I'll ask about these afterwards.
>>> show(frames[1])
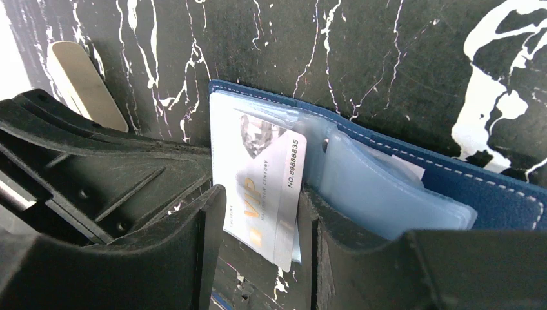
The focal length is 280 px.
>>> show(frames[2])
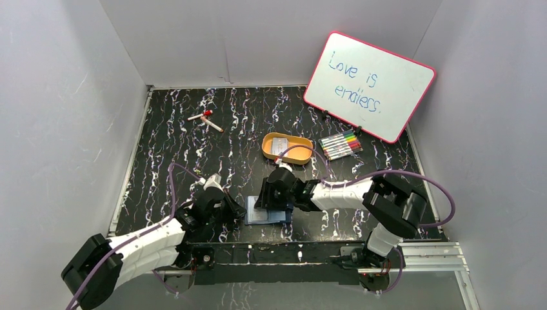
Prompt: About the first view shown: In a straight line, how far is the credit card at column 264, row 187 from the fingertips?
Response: 0.4 cm

